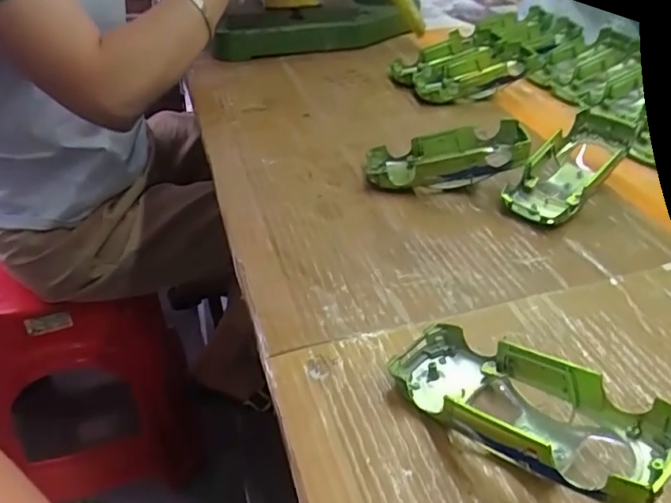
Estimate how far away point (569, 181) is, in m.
0.44
